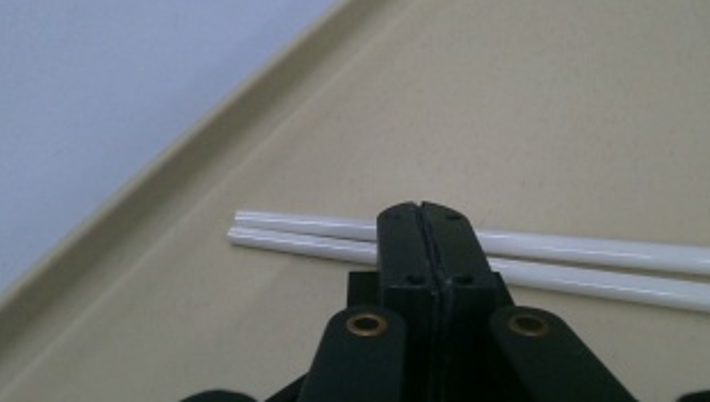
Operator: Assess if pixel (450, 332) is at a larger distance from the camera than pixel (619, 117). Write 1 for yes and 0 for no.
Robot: 0
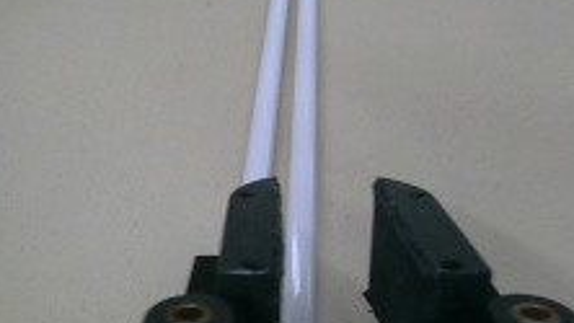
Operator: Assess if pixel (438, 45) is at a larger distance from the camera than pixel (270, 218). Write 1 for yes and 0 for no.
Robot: 1
